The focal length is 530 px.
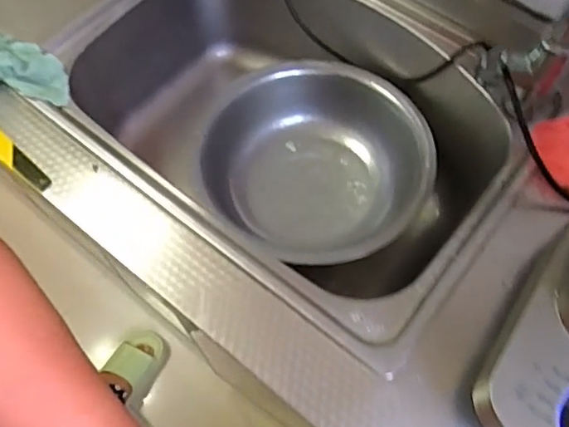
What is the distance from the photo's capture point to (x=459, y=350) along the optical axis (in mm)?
494

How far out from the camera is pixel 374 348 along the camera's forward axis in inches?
19.54

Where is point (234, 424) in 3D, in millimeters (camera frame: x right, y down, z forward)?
(-114, 481, 1215)

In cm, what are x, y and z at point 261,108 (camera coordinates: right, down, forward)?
(-3.4, -15.8, 80.3)

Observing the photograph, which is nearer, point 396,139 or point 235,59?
point 396,139

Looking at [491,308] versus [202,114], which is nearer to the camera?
[491,308]

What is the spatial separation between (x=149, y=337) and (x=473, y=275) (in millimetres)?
931

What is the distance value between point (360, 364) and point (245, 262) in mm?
147

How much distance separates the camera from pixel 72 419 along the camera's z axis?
299 mm

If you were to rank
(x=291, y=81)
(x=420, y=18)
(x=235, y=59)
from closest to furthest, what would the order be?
(x=420, y=18)
(x=291, y=81)
(x=235, y=59)

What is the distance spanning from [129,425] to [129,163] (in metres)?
0.343

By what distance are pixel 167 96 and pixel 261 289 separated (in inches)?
16.90

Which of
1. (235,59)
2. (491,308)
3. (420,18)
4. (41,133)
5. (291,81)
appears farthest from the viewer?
(235,59)

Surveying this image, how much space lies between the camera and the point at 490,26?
2.162 feet

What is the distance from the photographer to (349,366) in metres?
0.489

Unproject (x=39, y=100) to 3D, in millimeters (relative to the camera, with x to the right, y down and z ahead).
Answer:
(-284, -131, 618)

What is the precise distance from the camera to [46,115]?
0.612m

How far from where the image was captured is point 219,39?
861 millimetres

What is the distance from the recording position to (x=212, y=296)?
51.9cm

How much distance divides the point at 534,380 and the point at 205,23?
68.3 centimetres

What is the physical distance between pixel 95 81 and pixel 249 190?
25.9 cm

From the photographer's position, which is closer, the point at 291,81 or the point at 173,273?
the point at 173,273

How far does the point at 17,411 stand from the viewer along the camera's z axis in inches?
11.63
